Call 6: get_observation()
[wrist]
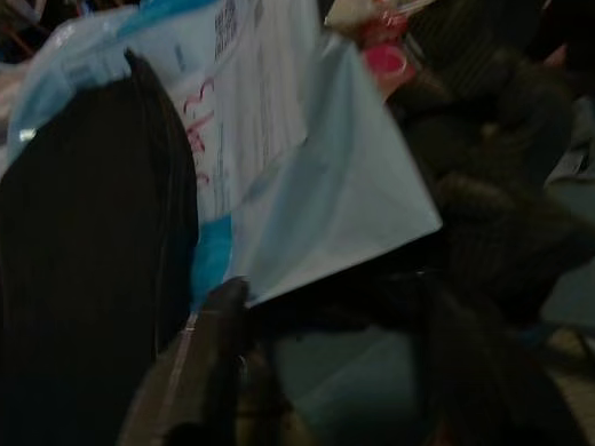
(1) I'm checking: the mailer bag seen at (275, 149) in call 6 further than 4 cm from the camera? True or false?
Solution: True.
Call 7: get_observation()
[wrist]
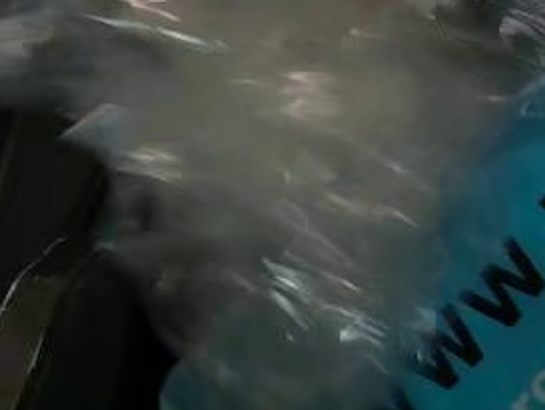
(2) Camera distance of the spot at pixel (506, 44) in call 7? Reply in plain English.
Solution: That's 12.2 cm.
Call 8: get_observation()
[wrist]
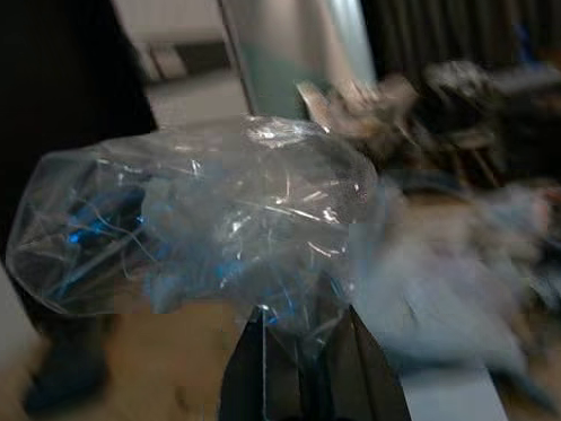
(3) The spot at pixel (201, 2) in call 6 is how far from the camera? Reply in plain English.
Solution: It's 16.2 cm away.
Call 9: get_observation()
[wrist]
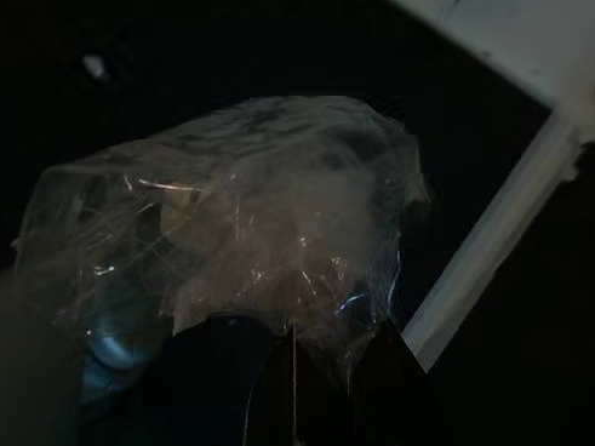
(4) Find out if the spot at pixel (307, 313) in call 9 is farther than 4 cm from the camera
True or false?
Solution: True.
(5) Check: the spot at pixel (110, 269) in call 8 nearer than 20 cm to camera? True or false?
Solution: True.
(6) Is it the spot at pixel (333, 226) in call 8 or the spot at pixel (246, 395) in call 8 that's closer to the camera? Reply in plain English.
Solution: The spot at pixel (246, 395) in call 8, I think.
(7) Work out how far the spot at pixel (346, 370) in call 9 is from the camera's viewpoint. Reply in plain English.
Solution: About 8.3 cm from the camera.
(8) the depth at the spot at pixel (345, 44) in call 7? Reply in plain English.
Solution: 11.4 cm from the camera.
